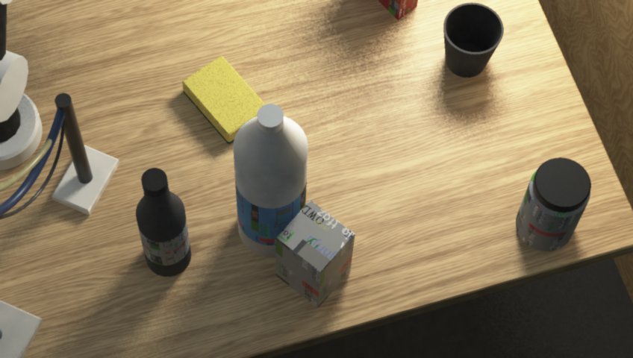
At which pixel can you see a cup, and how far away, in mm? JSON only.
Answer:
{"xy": [471, 37], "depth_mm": 1941}

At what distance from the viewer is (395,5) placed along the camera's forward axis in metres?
1.95

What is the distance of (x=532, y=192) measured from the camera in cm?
172.4

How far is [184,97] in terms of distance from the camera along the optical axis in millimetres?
1907

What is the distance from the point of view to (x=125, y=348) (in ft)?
5.73

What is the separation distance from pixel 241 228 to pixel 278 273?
75 millimetres

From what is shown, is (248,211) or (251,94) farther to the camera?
(251,94)

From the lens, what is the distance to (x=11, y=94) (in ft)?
5.69

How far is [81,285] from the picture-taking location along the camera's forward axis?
70.20 inches

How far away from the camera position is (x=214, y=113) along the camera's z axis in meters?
1.86

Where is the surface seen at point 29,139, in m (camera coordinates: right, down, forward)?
(-0.382, -0.052, 1.834)

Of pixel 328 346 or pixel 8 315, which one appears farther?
pixel 328 346

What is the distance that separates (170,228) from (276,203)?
13.2 centimetres

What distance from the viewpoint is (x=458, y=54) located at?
1.86 m

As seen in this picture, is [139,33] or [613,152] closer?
[139,33]

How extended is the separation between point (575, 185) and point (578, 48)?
0.81 meters

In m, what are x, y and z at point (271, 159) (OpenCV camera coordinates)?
(-0.052, -0.023, 1.579)

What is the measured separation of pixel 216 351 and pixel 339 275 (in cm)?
18.3
